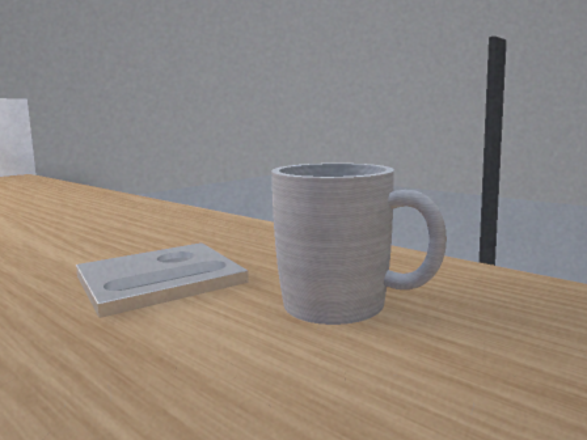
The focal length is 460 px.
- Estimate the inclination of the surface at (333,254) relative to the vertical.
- 3°.
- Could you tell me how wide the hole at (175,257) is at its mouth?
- 0.03 metres.
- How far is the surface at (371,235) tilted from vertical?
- 2°.
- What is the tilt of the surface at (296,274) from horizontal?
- 85°.
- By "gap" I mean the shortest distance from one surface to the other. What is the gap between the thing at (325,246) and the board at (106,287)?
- 0.04 metres.
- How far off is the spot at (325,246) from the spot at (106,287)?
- 0.17 metres.
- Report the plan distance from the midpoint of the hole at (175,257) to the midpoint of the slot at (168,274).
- 0.04 metres.
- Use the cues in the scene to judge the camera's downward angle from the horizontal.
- 13°.
